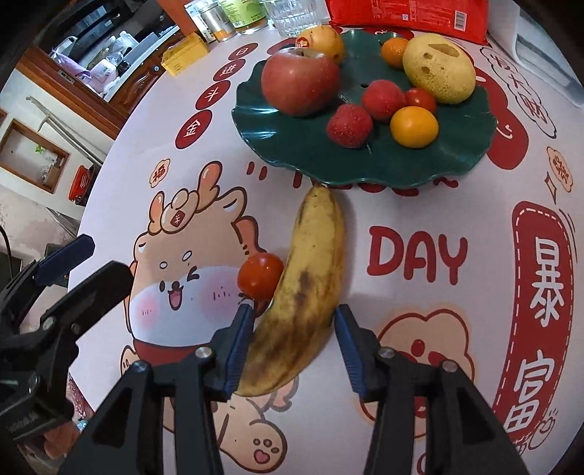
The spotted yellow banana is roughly thirty-three millimetres across.
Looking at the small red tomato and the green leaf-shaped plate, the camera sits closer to the small red tomato.
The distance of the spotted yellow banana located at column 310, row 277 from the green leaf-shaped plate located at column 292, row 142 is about one hundred eight millimetres.
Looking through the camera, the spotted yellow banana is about one hundred nine millimetres away.
